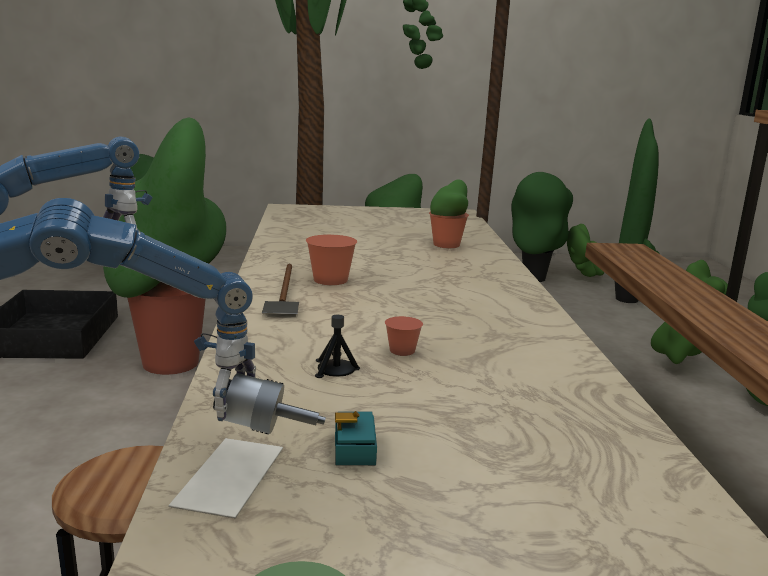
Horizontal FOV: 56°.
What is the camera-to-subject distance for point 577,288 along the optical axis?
19.189 feet

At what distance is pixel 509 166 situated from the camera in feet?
21.633

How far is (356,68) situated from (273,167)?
1130mm

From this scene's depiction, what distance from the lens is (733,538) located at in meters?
1.392

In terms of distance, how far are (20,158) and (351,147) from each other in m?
4.915

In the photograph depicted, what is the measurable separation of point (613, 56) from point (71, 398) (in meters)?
5.183

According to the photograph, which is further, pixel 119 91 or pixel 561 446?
pixel 119 91

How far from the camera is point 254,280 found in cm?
281.0

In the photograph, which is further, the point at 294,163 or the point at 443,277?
the point at 294,163

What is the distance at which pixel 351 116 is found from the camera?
6.363 m

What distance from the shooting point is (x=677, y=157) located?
21.886ft

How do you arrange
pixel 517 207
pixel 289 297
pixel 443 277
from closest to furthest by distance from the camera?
pixel 289 297 < pixel 443 277 < pixel 517 207

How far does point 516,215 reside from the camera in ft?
18.968

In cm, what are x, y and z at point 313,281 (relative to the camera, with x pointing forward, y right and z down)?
(282.9, -27.6, -2.5)

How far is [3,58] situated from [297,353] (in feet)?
17.360

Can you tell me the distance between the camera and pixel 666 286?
3243 millimetres

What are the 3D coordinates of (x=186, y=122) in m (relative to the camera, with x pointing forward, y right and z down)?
(3.598, -0.983, -0.823)

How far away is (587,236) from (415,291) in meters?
3.472

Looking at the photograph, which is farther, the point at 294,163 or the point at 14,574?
the point at 294,163

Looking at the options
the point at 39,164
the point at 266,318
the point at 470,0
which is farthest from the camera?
the point at 470,0

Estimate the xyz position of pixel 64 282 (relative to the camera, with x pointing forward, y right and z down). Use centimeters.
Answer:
(544.5, -240.6, -4.1)

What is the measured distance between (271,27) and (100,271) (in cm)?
246.6

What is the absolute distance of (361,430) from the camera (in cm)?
160.5
